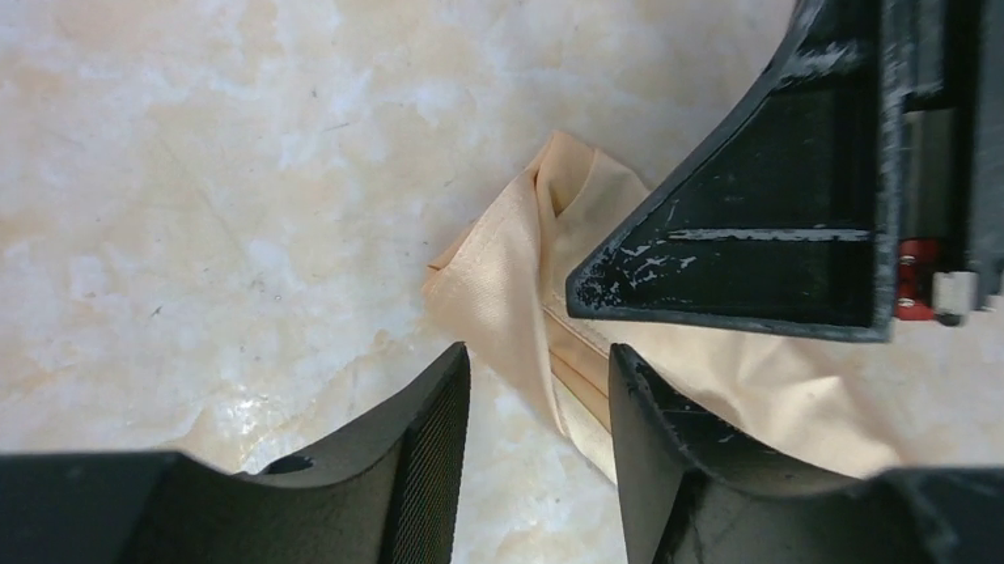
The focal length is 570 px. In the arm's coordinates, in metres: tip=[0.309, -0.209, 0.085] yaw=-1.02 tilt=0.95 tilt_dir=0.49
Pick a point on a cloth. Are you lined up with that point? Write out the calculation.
Cloth: pixel (494, 291)
Spot straight below the gripper: (526, 351)
Gap right in the image ~ -0.012 m
Gap up in the image ~ 0.021 m
Image right, in the arm's axes = (cos(yaw), sin(yaw)) = (cos(-1.02), sin(-1.02)) = (0.523, -0.852)
Image up, in the arm's axes = (-sin(yaw), cos(yaw)) = (0.852, 0.523)
Move = gap right * image right + gap up * image up = -0.012 * (0.523, -0.852) + 0.021 * (0.852, 0.523) = (0.012, 0.021) m
New position = tip + move = (0.309, -0.209) + (0.012, 0.021) = (0.321, -0.188) m
Length of the move = sqrt(0.012**2 + 0.021**2) = 0.024 m
Lined up (within 0.02 m)? 0.024 >= 0.02, so no
